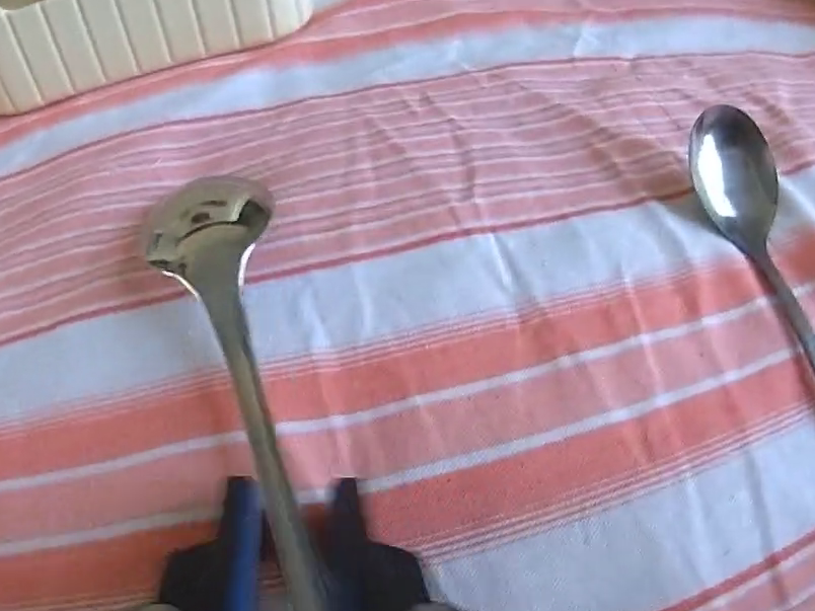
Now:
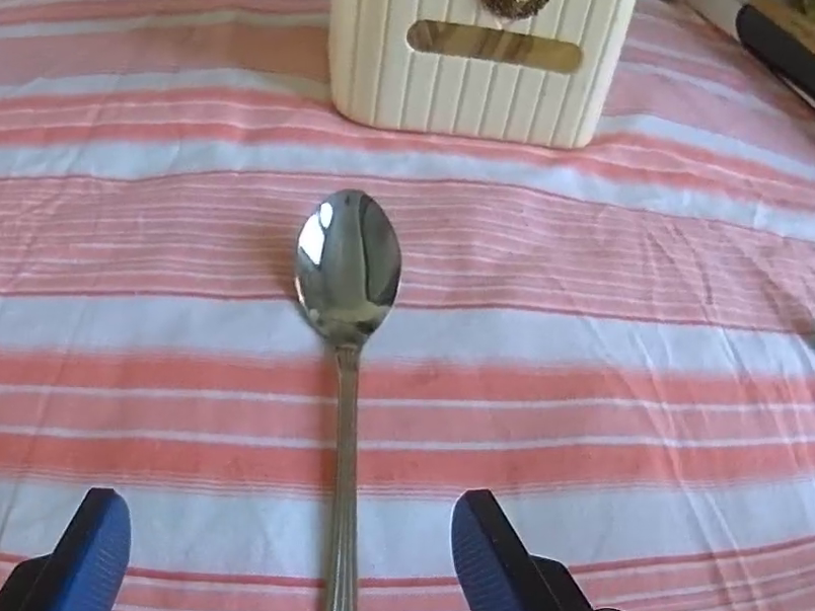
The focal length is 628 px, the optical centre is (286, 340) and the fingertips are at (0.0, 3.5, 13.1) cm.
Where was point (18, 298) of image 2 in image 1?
out of view
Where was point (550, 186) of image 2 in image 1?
[214, 107]
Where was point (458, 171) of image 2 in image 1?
[87, 134]
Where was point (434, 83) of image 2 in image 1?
[51, 36]
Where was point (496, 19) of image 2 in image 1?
out of view
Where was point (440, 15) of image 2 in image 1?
out of view
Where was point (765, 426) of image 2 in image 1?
[572, 400]
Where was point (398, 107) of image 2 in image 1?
[28, 81]
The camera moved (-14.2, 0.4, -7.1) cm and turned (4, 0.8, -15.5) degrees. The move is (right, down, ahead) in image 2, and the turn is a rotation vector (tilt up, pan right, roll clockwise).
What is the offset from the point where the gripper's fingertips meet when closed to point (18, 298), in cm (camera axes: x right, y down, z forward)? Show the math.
In image 1: out of view, so can't triangulate
Depth by eye ≈ 23.0 cm
Right of the camera ≈ -10.5 cm
Down from the camera ≈ -1.7 cm
Offset = (right, down, depth) - fingertips = (-10.5, -1.7, 23.0) - (0.0, 3.5, 13.1) = (-10.5, -5.2, 9.9) cm
If I closed now, would that point be between the fingertips? no
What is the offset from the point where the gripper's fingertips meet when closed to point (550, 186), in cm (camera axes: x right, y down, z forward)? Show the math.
In image 1: (214, 107)
Lens distortion: too large to triangulate
Depth by eye ≈ 29.3 cm
Right of the camera ≈ 13.5 cm
Down from the camera ≈ -7.8 cm
Offset = (right, down, depth) - fingertips = (13.5, -7.8, 29.3) - (0.0, 3.5, 13.1) = (13.5, -11.3, 16.2) cm
If I closed now, would that point be between the fingertips? no
